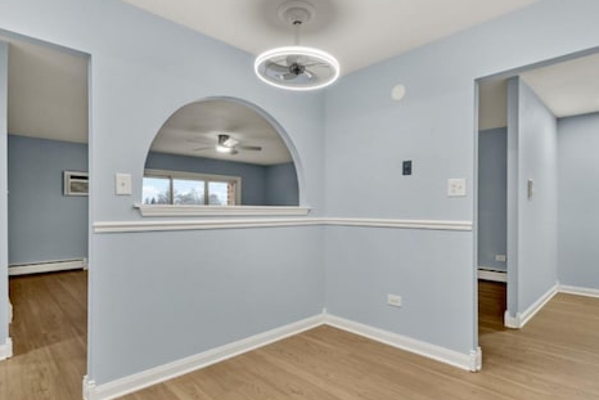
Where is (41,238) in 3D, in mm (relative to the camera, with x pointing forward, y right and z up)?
(6134, -4558, -698)

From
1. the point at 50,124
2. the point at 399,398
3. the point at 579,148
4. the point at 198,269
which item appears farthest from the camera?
the point at 50,124

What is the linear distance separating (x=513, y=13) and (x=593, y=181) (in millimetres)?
3350

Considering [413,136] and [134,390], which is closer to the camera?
[134,390]

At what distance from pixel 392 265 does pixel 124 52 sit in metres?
2.45

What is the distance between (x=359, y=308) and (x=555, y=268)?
3308 millimetres

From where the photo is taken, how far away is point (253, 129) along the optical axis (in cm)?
558

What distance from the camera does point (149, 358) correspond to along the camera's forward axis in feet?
7.14

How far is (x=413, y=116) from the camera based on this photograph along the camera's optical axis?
2.74m

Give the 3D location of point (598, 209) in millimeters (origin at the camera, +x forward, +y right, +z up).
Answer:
(4299, 3849, -123)

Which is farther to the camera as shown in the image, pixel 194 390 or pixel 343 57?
pixel 343 57

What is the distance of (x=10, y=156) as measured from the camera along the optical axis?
5.90 meters

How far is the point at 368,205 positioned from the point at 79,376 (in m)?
2.52

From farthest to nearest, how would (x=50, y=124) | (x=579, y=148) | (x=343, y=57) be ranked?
(x=50, y=124) > (x=579, y=148) > (x=343, y=57)

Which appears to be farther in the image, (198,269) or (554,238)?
(554,238)

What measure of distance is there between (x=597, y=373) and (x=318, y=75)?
9.16ft

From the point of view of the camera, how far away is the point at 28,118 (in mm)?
5018

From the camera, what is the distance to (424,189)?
2.65 metres

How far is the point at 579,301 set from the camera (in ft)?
13.3

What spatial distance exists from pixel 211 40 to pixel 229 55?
16 centimetres

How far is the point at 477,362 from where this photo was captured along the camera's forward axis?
7.60 ft

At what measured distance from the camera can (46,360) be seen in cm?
258

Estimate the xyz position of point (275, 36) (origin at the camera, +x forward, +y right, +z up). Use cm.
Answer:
(258, -17, 120)
